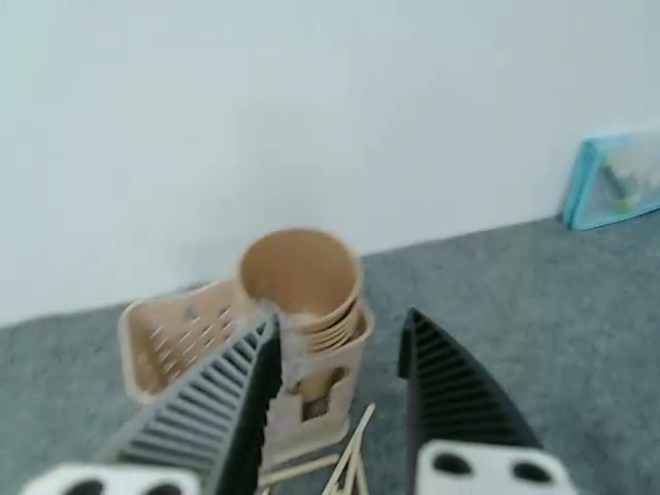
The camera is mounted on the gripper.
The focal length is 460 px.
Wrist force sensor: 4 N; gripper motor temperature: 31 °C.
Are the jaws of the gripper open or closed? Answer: Open
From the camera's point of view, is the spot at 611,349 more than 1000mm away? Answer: nope
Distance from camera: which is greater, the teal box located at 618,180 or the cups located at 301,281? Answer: the teal box
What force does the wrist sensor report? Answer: The wrist sensor reports a force of 4 N.
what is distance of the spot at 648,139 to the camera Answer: 566mm
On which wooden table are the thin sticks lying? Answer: They are on a grey surface, not a wooden table.
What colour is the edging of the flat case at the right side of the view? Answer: The edging of the case is light blue.
